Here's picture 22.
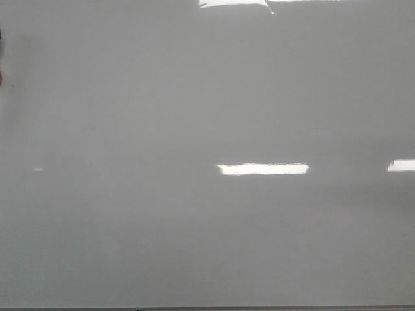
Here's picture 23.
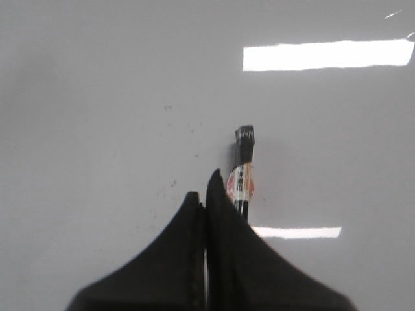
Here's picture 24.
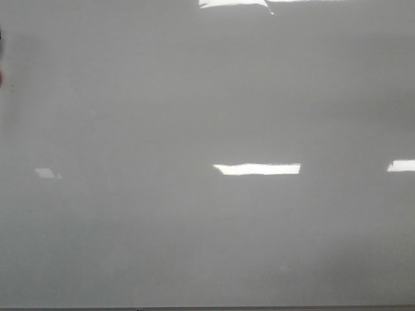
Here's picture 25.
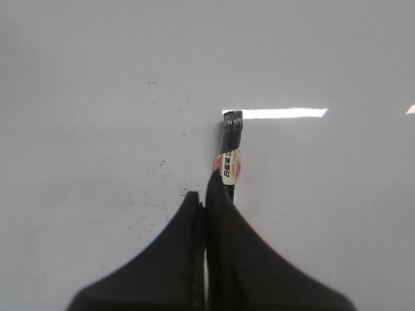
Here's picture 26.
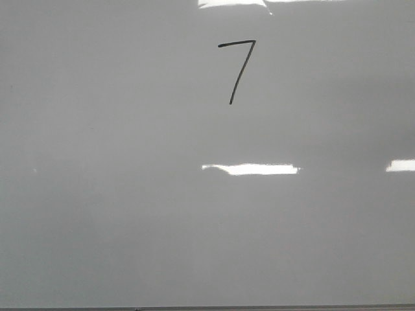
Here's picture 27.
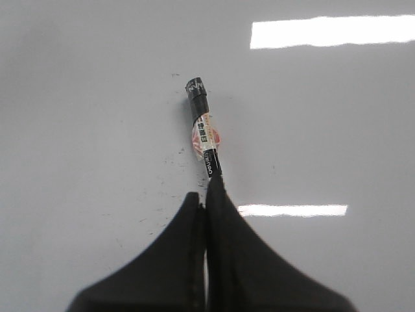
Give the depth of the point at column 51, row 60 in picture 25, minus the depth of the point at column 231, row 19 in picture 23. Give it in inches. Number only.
-2.7
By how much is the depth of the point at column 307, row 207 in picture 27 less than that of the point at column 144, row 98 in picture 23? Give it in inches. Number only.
2.4
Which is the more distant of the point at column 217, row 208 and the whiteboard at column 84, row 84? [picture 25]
whiteboard at column 84, row 84
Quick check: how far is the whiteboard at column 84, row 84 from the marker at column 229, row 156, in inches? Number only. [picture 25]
7.1
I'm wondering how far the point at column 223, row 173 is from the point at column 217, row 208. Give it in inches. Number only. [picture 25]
9.5
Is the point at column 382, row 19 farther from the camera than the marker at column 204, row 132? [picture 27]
yes
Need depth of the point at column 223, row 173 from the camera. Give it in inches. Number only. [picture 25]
13.5
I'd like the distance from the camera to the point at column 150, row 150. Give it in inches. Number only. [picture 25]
14.3
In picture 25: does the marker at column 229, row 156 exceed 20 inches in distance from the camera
no
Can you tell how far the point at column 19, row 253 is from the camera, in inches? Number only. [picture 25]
14.6
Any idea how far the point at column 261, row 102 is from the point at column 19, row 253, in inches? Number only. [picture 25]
13.0
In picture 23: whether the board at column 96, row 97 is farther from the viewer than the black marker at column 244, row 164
yes
